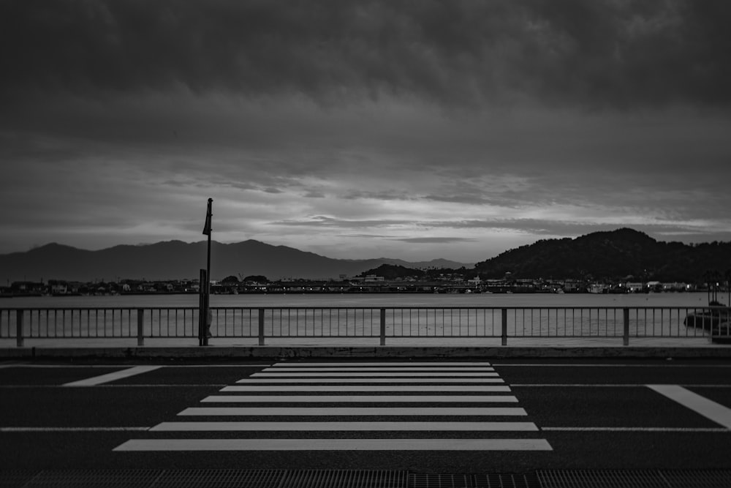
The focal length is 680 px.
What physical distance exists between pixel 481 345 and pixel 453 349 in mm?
918

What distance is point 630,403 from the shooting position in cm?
984

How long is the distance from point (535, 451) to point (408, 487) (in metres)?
1.82

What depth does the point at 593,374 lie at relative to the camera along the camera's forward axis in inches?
522

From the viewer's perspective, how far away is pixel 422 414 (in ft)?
29.9

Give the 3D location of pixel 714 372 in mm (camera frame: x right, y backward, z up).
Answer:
(6967, -13578, -2553)

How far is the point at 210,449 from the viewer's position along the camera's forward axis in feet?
23.8

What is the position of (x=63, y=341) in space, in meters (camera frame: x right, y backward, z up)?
(-9.91, -22.30, -3.19)

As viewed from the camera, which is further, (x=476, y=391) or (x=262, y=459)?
(x=476, y=391)

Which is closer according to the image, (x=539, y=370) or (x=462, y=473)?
(x=462, y=473)

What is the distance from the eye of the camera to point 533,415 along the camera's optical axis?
9.05 meters

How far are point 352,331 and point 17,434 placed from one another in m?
56.1

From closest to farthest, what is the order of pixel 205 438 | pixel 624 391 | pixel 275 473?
pixel 275 473, pixel 205 438, pixel 624 391

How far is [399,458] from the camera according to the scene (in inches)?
270

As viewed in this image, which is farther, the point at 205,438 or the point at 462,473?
the point at 205,438

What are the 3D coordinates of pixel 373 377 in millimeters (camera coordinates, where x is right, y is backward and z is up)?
(159, -12891, -2535)

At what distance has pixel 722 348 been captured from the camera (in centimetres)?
1622

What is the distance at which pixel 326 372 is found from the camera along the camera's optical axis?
13.8 m

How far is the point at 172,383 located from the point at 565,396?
6.81m

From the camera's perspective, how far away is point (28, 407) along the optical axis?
9.88m

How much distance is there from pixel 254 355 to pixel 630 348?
357 inches

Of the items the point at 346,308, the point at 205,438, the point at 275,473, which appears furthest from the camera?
the point at 346,308

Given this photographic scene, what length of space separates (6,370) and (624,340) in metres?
14.8
